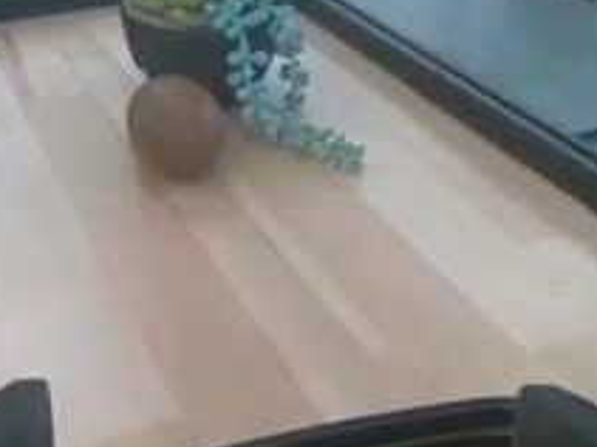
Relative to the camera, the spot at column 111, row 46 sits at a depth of 68 centimeters.
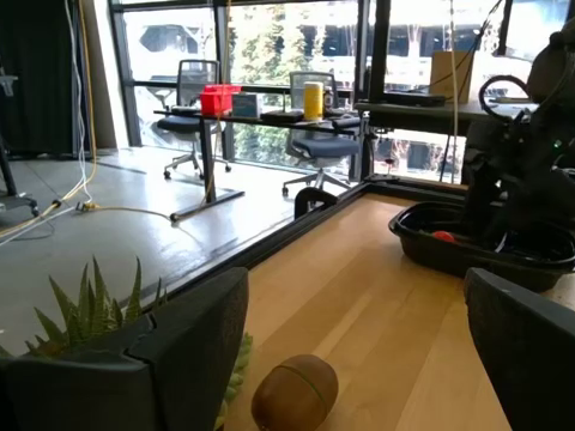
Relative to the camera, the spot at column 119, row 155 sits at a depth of 424 centimeters.
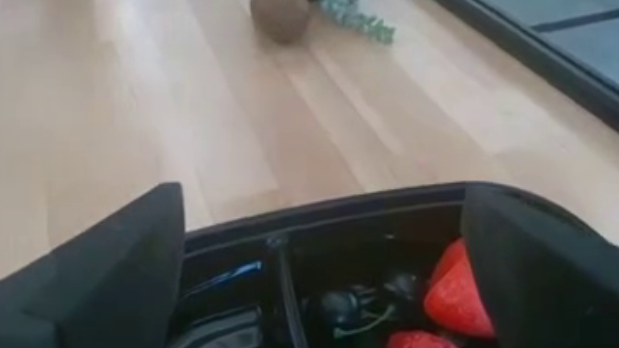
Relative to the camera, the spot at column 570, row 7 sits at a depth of 251 centimeters.
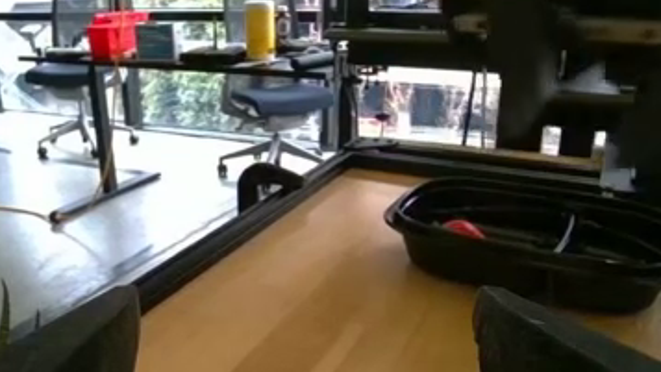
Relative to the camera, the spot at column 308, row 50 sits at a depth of 239 centimeters.
